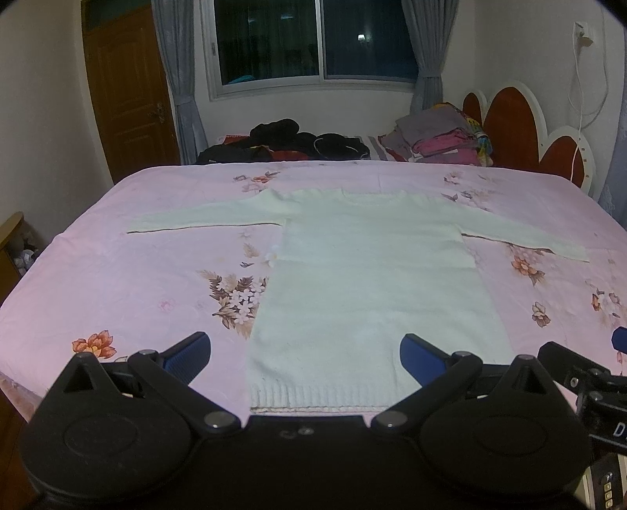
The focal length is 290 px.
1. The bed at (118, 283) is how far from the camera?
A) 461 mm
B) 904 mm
A) 461 mm
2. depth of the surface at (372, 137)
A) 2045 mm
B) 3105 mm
A) 2045 mm
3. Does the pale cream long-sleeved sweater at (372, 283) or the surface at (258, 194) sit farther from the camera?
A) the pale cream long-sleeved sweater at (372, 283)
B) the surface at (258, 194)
B) the surface at (258, 194)
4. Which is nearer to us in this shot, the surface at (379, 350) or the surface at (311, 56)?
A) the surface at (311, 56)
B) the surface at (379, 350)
B) the surface at (379, 350)
